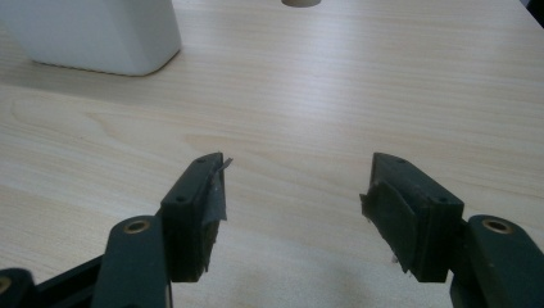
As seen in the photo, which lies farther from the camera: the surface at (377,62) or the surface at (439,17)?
surface at (439,17)
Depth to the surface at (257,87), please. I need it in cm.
22.5
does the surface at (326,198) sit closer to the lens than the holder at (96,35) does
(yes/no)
Yes.
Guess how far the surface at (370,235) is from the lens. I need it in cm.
13.9
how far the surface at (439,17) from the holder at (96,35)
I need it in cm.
33.4
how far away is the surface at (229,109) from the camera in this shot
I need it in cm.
20.8
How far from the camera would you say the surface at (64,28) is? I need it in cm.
21.9
